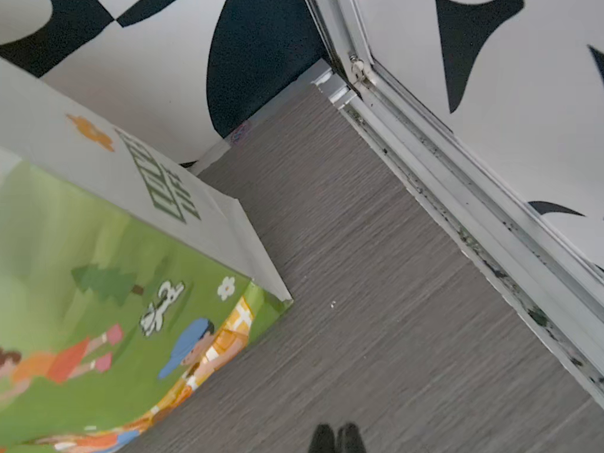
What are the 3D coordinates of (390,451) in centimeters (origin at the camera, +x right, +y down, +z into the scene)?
(5.5, 12.7, 23.7)

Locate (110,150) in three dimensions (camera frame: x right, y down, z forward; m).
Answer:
(-0.092, -0.035, 0.203)

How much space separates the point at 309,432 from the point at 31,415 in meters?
0.153

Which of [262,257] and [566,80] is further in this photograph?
[262,257]

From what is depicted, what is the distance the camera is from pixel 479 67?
238 millimetres

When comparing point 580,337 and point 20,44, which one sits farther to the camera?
point 20,44

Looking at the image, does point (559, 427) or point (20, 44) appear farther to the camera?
point (20, 44)

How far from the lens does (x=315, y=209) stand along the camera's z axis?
1.072 feet

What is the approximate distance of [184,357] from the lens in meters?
0.233

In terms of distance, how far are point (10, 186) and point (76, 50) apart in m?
0.234

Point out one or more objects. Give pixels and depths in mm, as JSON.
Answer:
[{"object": "paper bag", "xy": [48, 288], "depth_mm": 151}]

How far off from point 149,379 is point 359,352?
12.8cm

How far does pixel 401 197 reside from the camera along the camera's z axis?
0.298 meters

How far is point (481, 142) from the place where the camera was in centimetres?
30.0

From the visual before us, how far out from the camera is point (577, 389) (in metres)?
0.209

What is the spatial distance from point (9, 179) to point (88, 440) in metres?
0.186

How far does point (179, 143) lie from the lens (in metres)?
0.412

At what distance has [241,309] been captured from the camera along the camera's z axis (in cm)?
25.9
